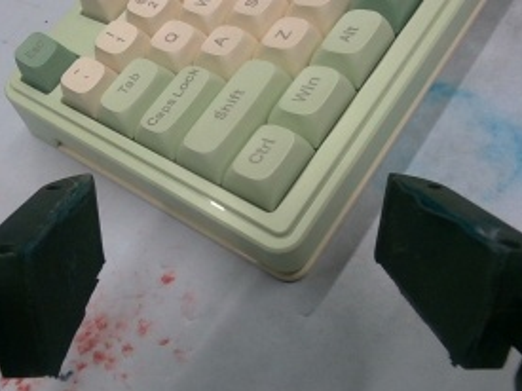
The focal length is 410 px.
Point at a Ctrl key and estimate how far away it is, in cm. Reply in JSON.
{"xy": [266, 166], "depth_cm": 11.2}
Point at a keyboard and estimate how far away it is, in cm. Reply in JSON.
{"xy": [234, 103], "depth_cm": 12.4}
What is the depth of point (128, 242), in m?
0.152
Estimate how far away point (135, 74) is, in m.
0.141
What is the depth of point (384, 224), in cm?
10.0
